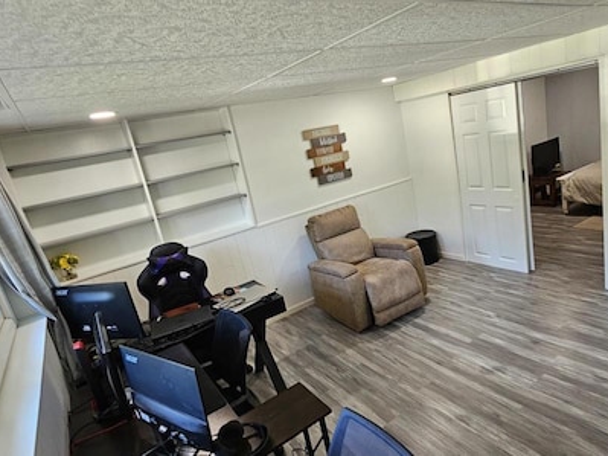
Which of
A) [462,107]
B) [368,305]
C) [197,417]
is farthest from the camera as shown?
[462,107]

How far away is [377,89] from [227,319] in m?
3.42

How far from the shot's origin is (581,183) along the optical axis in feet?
18.0

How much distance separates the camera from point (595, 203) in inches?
213

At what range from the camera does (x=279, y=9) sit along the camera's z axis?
1243mm

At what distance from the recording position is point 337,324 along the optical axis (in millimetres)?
3847

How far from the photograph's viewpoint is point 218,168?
405cm

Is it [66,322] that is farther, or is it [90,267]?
[90,267]

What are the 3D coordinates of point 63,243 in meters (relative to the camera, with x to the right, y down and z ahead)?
(-1.95, 0.12, 3.50)

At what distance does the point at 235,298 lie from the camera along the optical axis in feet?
9.79

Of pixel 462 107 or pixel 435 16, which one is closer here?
pixel 435 16

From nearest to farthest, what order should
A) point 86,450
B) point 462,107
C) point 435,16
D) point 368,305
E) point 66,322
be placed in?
point 435,16
point 86,450
point 66,322
point 368,305
point 462,107

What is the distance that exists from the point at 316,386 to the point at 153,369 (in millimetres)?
1802

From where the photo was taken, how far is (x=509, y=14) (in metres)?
1.75

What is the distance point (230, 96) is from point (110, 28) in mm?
2121

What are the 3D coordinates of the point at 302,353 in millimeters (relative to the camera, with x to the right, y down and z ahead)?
(2, 1057, 3445)

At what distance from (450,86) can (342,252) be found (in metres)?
2.10

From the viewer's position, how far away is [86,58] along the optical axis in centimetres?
145

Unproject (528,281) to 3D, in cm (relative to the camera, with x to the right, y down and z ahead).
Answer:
(225, 54, 389)

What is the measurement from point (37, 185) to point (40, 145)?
0.31 meters

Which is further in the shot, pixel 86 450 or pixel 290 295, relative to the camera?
pixel 290 295

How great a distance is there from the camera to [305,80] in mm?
2892

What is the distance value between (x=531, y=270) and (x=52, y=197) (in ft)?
14.7
